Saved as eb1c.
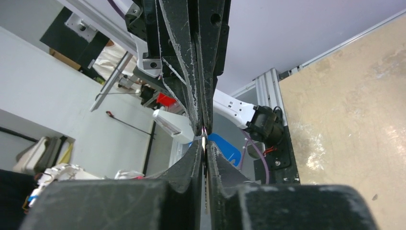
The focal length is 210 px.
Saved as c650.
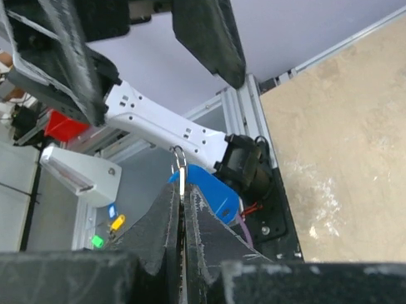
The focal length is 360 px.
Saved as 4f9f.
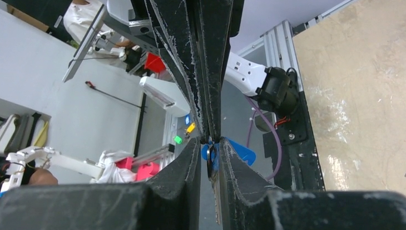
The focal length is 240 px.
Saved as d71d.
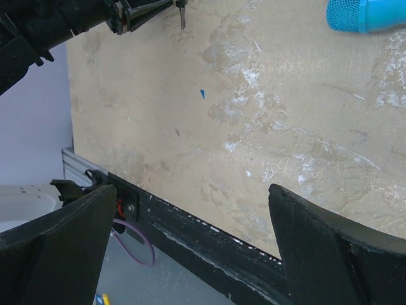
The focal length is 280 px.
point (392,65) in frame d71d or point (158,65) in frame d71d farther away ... point (158,65) in frame d71d
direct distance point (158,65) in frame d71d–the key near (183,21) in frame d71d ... 0.1 m
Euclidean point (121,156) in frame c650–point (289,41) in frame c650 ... 0.5 m
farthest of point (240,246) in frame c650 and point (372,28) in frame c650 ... point (372,28) in frame c650
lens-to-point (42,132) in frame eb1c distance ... 2.2 m
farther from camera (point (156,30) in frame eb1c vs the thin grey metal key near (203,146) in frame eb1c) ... point (156,30) in frame eb1c
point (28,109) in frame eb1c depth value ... 2.1 m
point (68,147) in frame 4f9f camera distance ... 2.3 m
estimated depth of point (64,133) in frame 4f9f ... 2.4 m
